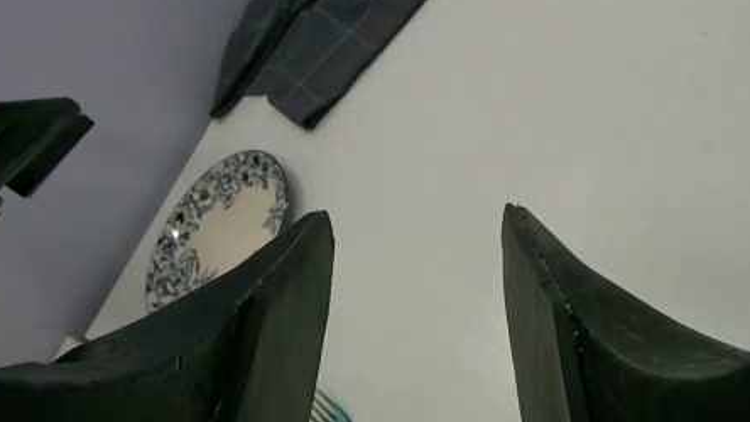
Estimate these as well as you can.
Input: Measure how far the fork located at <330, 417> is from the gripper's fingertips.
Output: around 0.444 metres
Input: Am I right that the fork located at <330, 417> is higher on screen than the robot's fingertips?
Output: no
